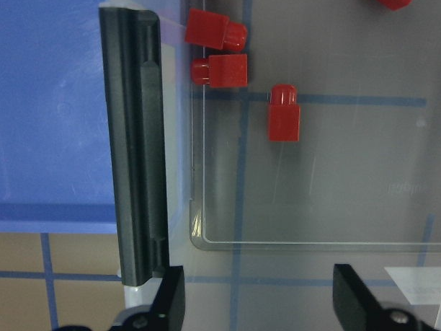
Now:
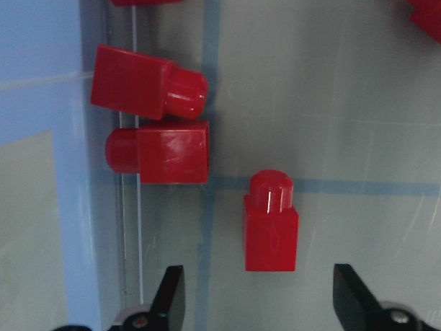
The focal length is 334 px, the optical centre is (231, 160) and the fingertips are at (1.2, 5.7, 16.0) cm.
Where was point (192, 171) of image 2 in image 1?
[238, 80]
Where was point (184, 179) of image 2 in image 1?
[234, 85]
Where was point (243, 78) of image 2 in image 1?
[266, 30]
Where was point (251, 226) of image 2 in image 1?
[273, 112]
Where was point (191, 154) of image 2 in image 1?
[238, 70]
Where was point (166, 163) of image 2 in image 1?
[225, 75]
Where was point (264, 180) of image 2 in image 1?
[279, 87]
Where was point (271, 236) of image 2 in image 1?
[284, 118]
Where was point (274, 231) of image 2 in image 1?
[285, 115]
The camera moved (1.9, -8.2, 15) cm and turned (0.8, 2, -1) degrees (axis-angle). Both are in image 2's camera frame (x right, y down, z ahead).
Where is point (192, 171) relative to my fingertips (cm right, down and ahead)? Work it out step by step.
Same point in image 1: (238, 80)
Lens distortion: small
Without the rotation = (238, 80) rotated by (-0.8, -2, 1) degrees = (228, 85)
Parallax in y = 85 - 171 = -86 px
Pixels from centre = 85 - 160 = -75 px
Depth = (focal length * move down - pixels from centre * move ahead) / parallax = (334 * (-8.2) - (-75) * 15) / (-86) = (-2738.8 - (-1125)) / (-86) = -1613.8 / (-86) = 18.8 cm
Right of the camera = (x - centre x) * depth / focal length = (192 - 231) * 18.8 / 334 = -2.2 cm
Down from the camera = (y - centre y) * depth / focal length = (171 - 160) * 18.8 / 334 = 0.6 cm
Offset = (right, down, depth) - fingertips = (-2.2, 0.6, 18.8) - (1.2, 5.7, 16.0) = (-3.4, -5.1, 2.8) cm
Is that point where the fingertips would close? no
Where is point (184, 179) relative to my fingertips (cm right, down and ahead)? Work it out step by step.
Same point in image 1: (234, 85)
Lens distortion: small
Without the rotation = (234, 85) rotated by (-0.8, -2, 1) degrees = (224, 90)
Parallax in y = 90 - 179 = -89 px
Pixels from centre = 90 - 160 = -70 px
Depth = (focal length * move down - pixels from centre * move ahead) / parallax = (334 * (-8.2) - (-70) * 15) / (-89) = (-2738.8 - (-1050)) / (-89) = -1688.8 / (-89) = 19.0 cm
Right of the camera = (x - centre x) * depth / focal length = (184 - 231) * 19.0 / 334 = -2.7 cm
Down from the camera = (y - centre y) * depth / focal length = (179 - 160) * 19.0 / 334 = 1.1 cm
Offset = (right, down, depth) - fingertips = (-2.7, 1.1, 19.0) - (1.2, 5.7, 16.0) = (-3.9, -4.6, 3.0) cm
Is that point where the fingertips would close? no
